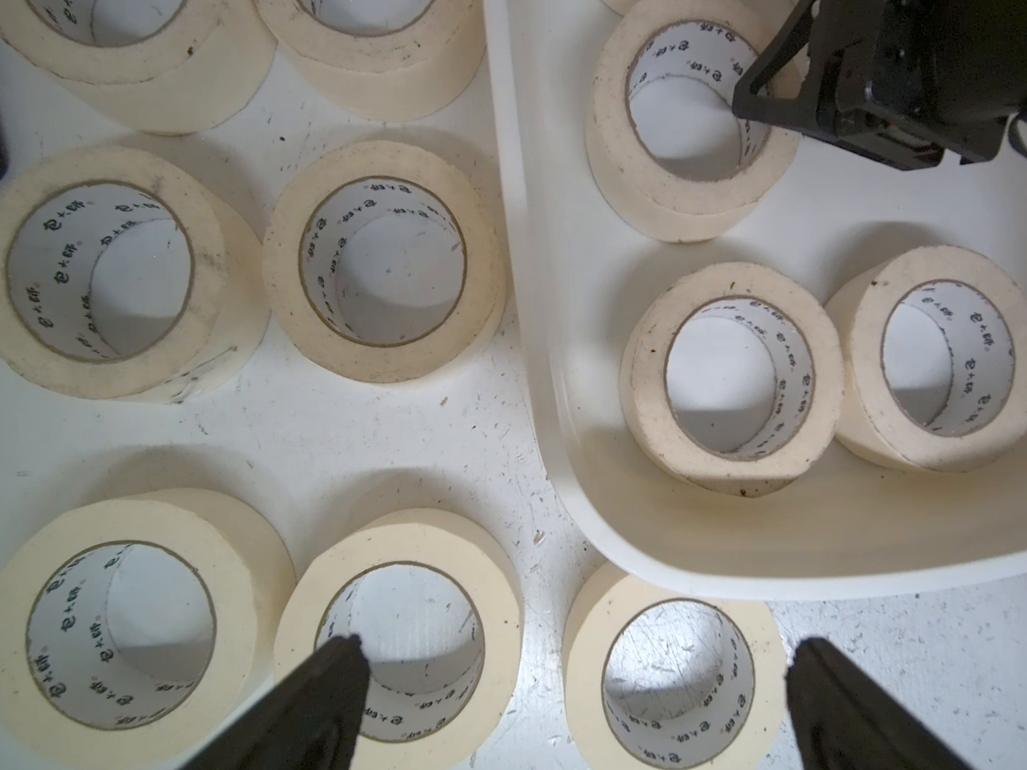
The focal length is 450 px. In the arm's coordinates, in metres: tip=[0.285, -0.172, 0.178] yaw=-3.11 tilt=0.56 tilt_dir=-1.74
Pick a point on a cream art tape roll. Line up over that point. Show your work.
Cream art tape roll: pixel (110, 700)
Where the gripper would land: (543, 521)
Offset right in the image ≈ -0.208 m
Offset up in the image ≈ -0.071 m
Image right, in the arm's axes = (cos(yaw), sin(yaw)) = (cos(-3.11), sin(-3.11)) = (-1.000, -0.032)
Image up, in the arm's axes = (-sin(yaw), cos(yaw)) = (0.032, -1.000)
Move = offset right × image right + offset up × image up = -0.208 × (-1.000, -0.032) + (-0.071) × (0.032, -1.000) = (0.206, 0.078) m
New position = tip + move = (0.285, -0.172) + (0.206, 0.078) = (0.491, -0.094) m
Length of the move = √(0.206² + 0.078²) = 0.220 m
Lined up already (within 0.02 m)? 0.220 ≥ 0.02, so no
